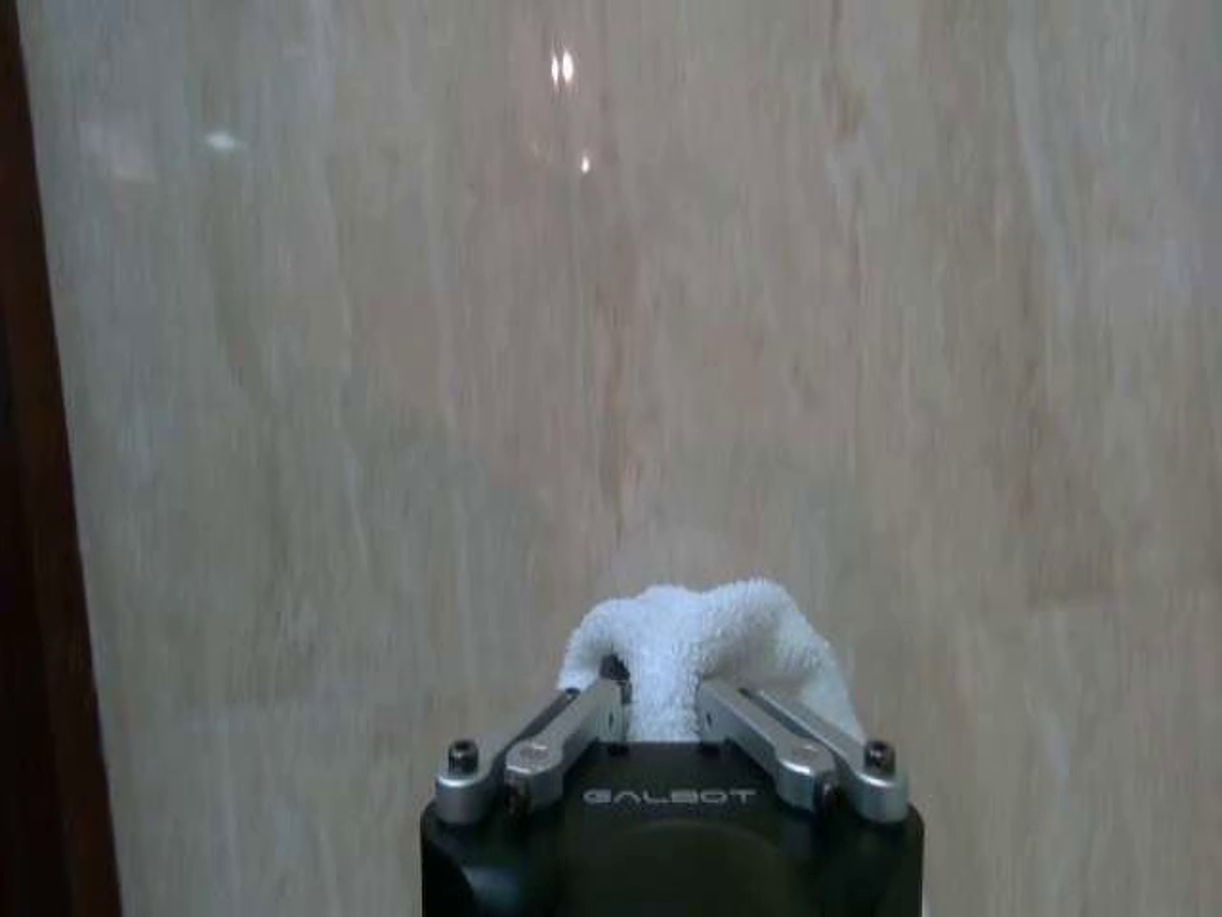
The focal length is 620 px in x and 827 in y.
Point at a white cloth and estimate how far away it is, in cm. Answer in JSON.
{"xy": [745, 635], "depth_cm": 18.5}
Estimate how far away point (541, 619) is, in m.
0.27
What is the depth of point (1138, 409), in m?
0.24
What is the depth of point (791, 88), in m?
0.25
